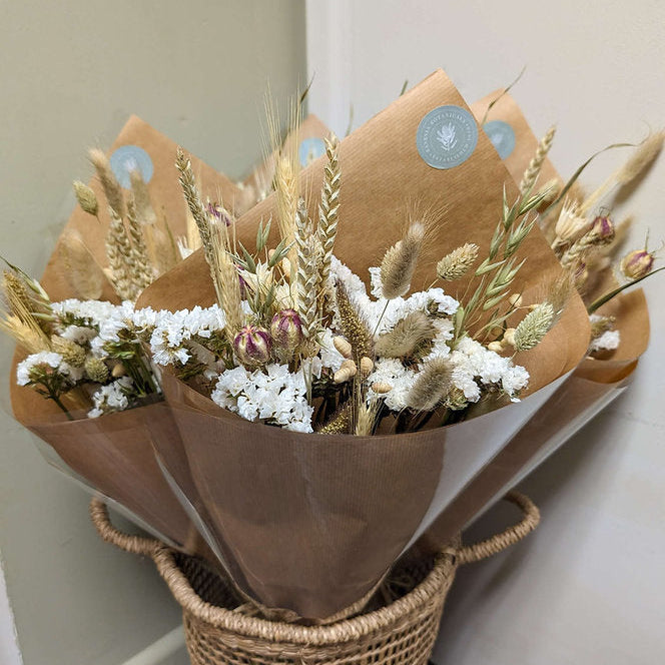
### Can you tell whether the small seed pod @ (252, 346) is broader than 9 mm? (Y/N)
Y

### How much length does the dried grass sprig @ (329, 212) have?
approx. 97 mm

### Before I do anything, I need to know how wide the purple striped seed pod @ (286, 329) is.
approx. 18 mm

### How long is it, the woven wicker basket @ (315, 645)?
approx. 312 mm

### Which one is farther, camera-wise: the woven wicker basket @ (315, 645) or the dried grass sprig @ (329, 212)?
the woven wicker basket

